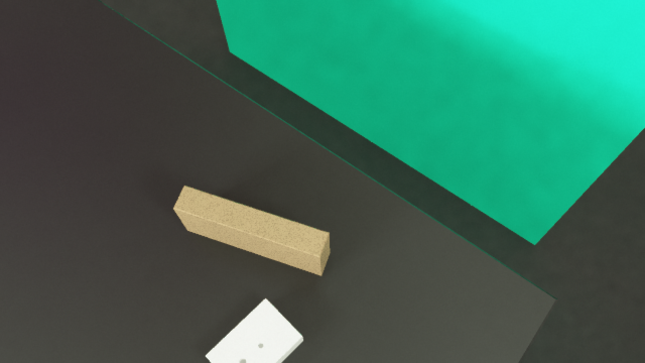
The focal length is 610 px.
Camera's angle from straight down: 24°
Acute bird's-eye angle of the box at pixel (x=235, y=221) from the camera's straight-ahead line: 68°
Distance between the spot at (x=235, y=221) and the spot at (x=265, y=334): 9 cm
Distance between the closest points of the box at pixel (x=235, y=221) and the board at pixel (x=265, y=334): 4 cm
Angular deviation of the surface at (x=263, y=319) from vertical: 90°
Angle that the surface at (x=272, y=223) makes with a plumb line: 90°
